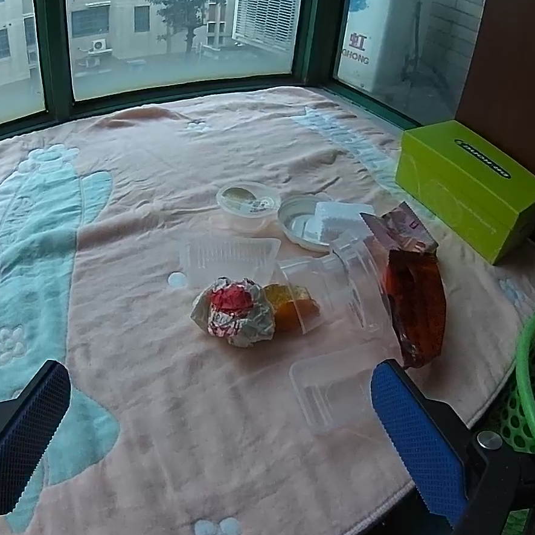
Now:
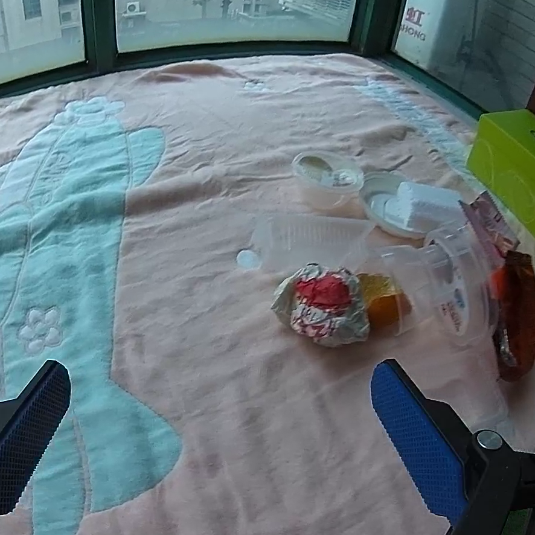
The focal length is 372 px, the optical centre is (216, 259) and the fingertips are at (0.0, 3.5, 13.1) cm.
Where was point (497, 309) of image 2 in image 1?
[390, 303]
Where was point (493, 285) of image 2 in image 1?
[383, 282]
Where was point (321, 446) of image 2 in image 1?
[236, 428]
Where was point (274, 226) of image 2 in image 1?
[191, 250]
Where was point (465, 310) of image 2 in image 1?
[361, 307]
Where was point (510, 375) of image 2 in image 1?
[415, 362]
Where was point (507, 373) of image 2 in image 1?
[412, 360]
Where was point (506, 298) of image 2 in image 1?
[397, 293]
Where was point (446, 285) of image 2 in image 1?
[346, 287]
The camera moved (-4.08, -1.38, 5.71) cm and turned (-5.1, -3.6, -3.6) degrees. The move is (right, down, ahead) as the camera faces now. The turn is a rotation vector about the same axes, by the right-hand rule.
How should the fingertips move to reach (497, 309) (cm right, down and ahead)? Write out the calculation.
Same point in image 1: (390, 303)
Lens distortion: too large to triangulate
Depth by eye: about 18.9 cm
Right of the camera: about 18.3 cm
Down from the camera: about 3.3 cm
From the fingertips = (right, down, depth) - fingertips = (18.3, 3.3, 18.9) - (0.0, 3.5, 13.1) = (18.3, -0.2, 5.8) cm
Would the fingertips close on that exact spot? no
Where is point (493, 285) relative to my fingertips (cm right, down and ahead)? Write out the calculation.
Same point in image 1: (383, 282)
Lens distortion: too large to triangulate
Depth by eye: about 19.0 cm
Right of the camera: about 17.8 cm
Down from the camera: about 1.7 cm
From the fingertips = (right, down, depth) - fingertips = (17.8, 1.7, 19.0) - (0.0, 3.5, 13.1) = (17.8, -1.8, 5.9) cm
Would the fingertips close on that exact spot? no
